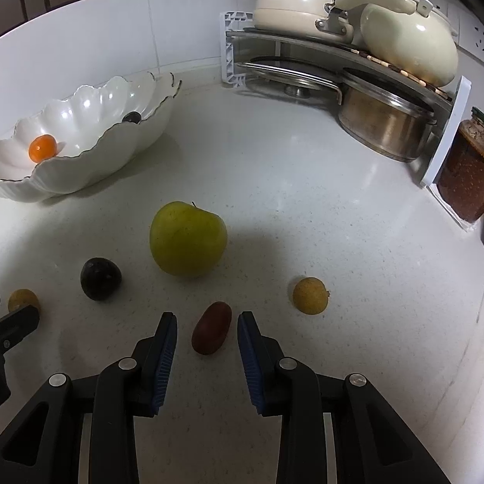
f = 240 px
If you stuck a marker halfway between the dark red oval fruit at pixel (211, 327) and the small tan round fruit at pixel (311, 295), which side of the marker would the dark red oval fruit at pixel (211, 327) be on, left or right?
left
Seen from the camera, is the motion left or right when the hand shifts sideways from where the dark red oval fruit at pixel (211, 327) is to where the small tan round fruit at pixel (311, 295) is?
right
